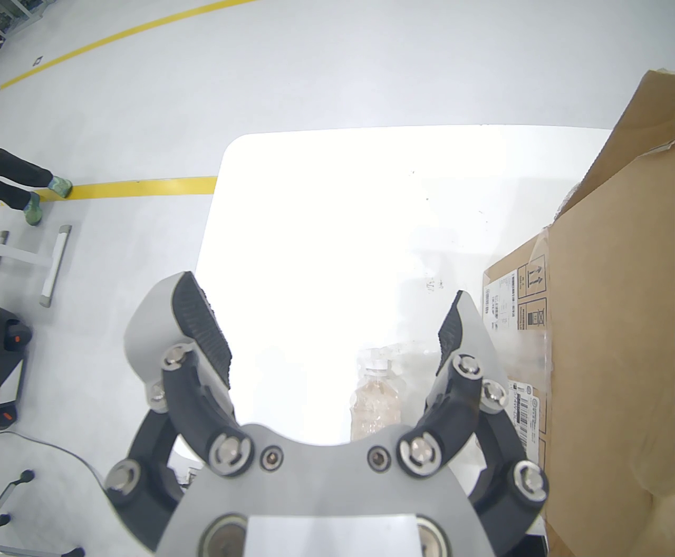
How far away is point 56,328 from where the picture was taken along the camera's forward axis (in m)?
1.256

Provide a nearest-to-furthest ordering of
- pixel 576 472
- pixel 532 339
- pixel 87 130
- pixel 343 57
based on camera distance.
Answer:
1. pixel 576 472
2. pixel 532 339
3. pixel 343 57
4. pixel 87 130

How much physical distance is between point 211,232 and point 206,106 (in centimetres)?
142.0

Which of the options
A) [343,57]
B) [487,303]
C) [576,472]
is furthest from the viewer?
[343,57]

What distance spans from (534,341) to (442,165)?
33.5cm

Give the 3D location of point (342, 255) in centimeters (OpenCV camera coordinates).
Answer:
(2.1, -4.2, 41.0)

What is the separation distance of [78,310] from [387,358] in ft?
5.464

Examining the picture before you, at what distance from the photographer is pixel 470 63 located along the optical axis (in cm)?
117.9

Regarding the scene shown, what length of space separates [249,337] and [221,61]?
74.53 inches

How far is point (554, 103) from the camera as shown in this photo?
1056mm

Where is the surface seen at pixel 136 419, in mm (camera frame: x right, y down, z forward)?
(-858, 610, 1066)

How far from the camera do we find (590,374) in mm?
140

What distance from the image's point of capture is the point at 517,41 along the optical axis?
1166 mm

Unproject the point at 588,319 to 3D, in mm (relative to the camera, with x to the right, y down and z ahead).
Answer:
(160, 24, 146)

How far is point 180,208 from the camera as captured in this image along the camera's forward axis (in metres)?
1.274

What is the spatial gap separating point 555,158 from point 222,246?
0.594 m

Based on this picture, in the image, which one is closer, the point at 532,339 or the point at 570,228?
the point at 570,228

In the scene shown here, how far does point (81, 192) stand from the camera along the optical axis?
143.7 centimetres

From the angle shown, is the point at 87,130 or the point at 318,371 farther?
the point at 87,130

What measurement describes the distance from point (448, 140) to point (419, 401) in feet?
1.417

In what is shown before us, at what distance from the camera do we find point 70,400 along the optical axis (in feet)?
3.766

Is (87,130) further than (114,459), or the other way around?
(87,130)

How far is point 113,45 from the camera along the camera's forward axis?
5.886ft
